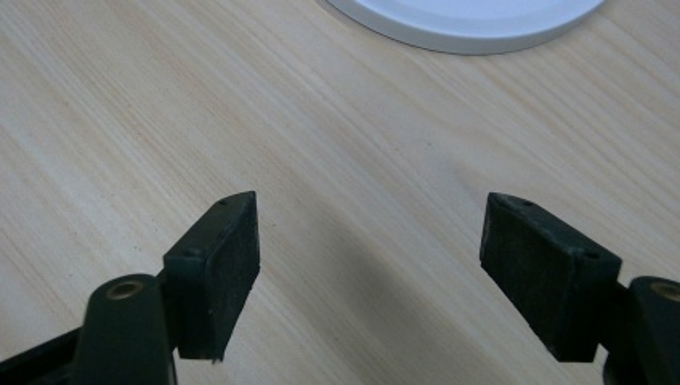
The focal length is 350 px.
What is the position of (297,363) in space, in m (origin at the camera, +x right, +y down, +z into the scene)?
(-0.017, 0.070, 0.143)

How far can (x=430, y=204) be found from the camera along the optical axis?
16.0 cm

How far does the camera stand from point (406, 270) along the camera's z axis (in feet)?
0.503

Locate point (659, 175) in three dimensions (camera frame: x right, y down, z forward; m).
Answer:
(0.157, -0.009, 0.169)

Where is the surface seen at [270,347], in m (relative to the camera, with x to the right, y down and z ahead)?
(-0.028, 0.064, 0.144)

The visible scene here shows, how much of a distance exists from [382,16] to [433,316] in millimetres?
142

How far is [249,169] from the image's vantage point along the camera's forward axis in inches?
6.30

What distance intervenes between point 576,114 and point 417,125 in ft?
0.270

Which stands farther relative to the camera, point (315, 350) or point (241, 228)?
point (315, 350)

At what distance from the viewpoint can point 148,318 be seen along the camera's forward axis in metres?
0.057

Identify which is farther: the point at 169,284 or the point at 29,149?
the point at 29,149

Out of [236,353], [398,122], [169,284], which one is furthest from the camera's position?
[398,122]

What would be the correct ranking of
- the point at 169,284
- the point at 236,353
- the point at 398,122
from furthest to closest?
1. the point at 398,122
2. the point at 236,353
3. the point at 169,284

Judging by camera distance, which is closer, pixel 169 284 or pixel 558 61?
pixel 169 284

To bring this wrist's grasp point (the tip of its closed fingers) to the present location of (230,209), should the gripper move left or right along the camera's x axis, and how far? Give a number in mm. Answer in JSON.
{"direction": "left", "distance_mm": 36}

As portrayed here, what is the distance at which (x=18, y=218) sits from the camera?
0.150 meters

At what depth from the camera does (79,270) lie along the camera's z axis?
0.481ft

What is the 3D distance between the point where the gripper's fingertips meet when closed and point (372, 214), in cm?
4.6

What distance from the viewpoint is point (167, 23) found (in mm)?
175

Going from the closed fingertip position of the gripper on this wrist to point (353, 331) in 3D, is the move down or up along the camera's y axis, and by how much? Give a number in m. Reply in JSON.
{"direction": "down", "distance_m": 0.050}

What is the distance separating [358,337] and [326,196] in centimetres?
6.2

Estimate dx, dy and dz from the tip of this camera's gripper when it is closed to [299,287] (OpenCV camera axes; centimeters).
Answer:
(-2.6, 3.2, 3.7)

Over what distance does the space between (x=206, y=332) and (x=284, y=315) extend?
0.081 metres

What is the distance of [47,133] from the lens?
15.9cm

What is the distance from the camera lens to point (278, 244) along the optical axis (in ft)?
0.502

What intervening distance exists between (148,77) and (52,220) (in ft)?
0.254
